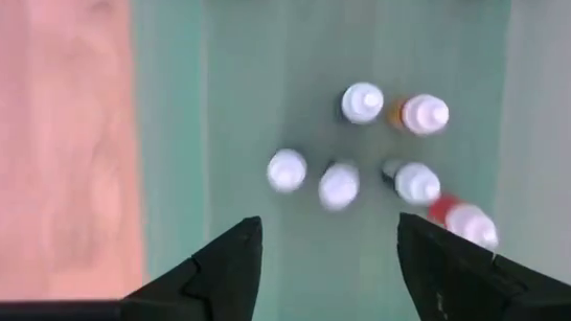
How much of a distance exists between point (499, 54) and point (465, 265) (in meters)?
0.159

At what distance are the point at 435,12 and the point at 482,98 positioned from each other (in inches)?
2.13

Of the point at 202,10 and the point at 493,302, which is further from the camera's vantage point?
the point at 202,10

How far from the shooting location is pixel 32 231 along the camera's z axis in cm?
20.1

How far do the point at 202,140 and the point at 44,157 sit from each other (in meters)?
0.092

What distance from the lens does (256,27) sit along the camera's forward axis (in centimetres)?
18.3

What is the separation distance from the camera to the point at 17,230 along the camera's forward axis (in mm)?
201

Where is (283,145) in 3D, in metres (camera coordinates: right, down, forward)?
(-0.001, -0.008, 0.190)

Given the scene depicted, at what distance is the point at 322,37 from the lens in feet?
0.600

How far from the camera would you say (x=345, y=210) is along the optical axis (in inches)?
7.61

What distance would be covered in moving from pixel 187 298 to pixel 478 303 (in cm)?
5.5

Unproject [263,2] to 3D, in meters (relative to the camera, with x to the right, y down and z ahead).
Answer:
(-0.012, -0.084, 0.182)

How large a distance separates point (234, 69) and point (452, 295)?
153mm

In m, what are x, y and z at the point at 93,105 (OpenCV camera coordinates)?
(-0.107, -0.031, 0.191)

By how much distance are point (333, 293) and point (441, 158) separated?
10.1 centimetres

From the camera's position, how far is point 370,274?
197mm

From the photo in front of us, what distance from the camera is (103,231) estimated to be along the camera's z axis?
20.0cm

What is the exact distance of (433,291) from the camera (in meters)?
0.080

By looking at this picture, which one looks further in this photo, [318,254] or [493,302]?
[318,254]

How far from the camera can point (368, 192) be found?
0.629 feet
